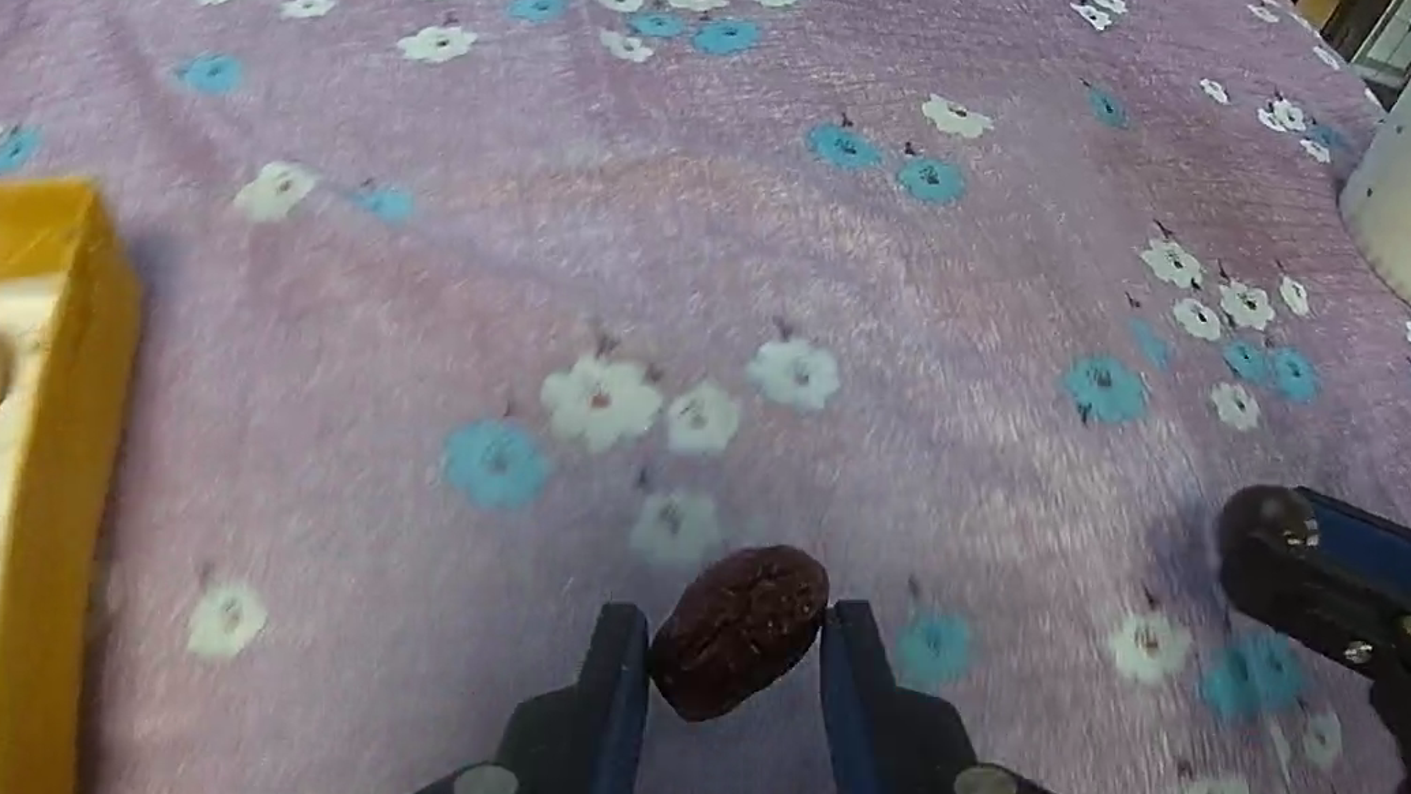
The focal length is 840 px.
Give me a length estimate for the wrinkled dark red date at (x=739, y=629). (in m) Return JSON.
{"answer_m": 0.029}
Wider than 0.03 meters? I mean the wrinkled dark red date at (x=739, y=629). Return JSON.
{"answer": false}
